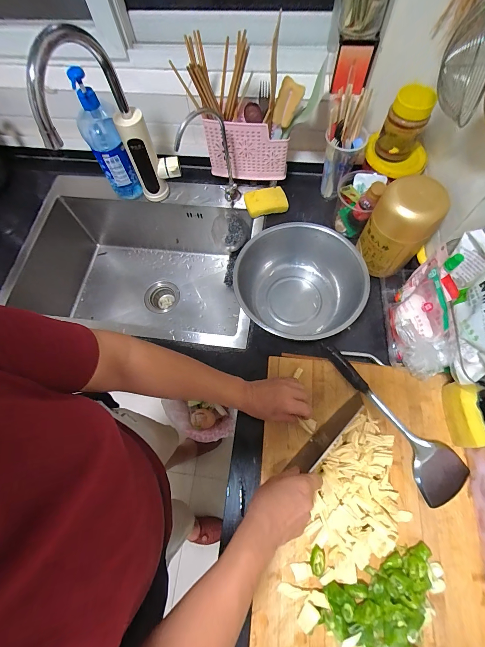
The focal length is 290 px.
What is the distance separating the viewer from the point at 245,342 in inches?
23.38

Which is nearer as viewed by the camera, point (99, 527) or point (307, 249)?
point (99, 527)

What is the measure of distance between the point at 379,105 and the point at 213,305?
23.43 inches

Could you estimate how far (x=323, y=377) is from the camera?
0.538m

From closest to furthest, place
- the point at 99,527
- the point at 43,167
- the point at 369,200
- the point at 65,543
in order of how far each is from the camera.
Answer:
1. the point at 65,543
2. the point at 99,527
3. the point at 369,200
4. the point at 43,167

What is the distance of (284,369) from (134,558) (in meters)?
0.360

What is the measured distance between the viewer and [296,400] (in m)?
0.467

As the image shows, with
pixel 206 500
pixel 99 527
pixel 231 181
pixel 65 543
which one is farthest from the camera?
pixel 206 500

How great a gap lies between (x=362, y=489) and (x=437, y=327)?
284mm

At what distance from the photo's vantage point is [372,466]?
46.3 centimetres

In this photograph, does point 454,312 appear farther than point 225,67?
No

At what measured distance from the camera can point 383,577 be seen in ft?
1.383

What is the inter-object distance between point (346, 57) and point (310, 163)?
0.198 m

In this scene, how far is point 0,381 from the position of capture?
0.709ft

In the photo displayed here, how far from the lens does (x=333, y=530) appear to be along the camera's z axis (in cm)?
44.3

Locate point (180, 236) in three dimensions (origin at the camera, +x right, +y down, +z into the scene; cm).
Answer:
(-17.6, -24.8, 82.3)

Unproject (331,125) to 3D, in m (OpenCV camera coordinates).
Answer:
(0.182, -0.402, 0.586)

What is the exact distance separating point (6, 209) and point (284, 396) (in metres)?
0.906

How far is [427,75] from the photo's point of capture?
54.8 cm

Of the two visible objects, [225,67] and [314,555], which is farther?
[225,67]

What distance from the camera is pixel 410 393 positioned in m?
0.523

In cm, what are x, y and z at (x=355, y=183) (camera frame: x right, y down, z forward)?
(24.4, -30.3, 62.4)

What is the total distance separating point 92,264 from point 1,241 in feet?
0.750
